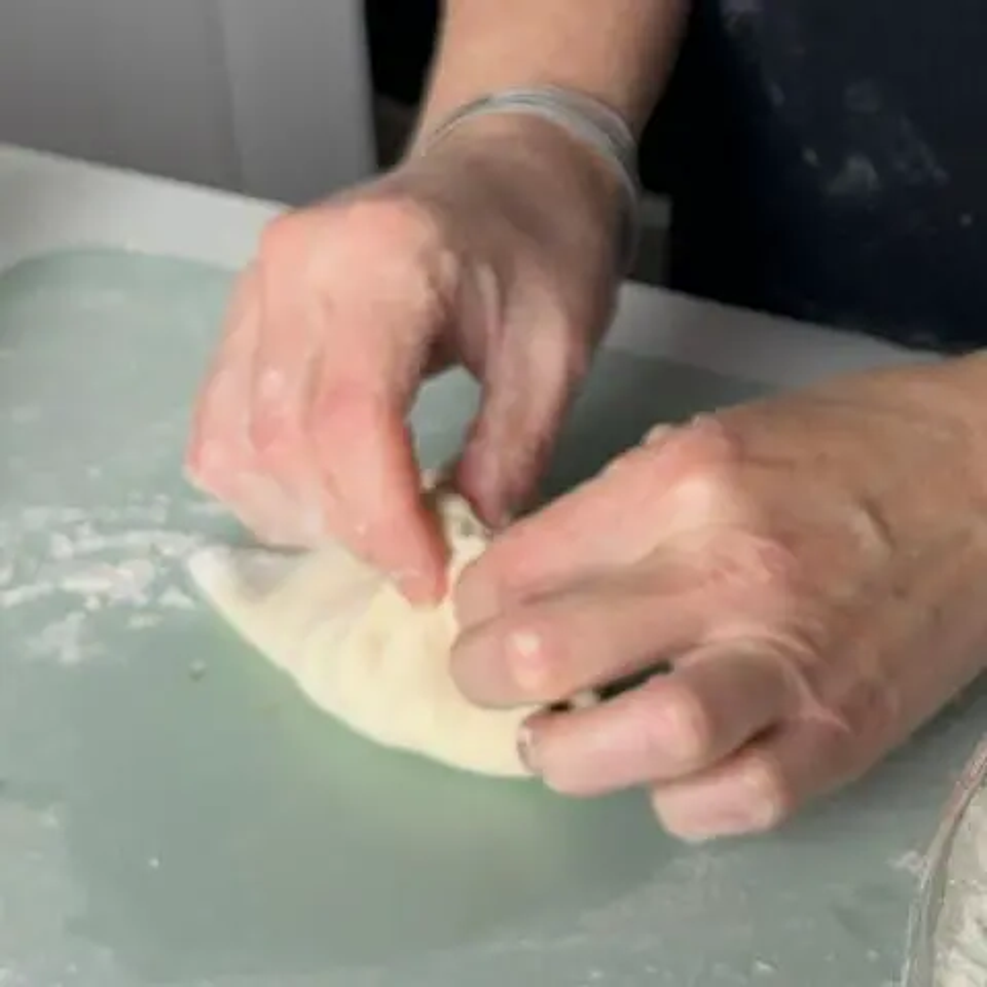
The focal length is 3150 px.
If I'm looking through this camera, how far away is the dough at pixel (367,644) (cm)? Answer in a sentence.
The dough at pixel (367,644) has a depth from the camera of 92.9 centimetres.
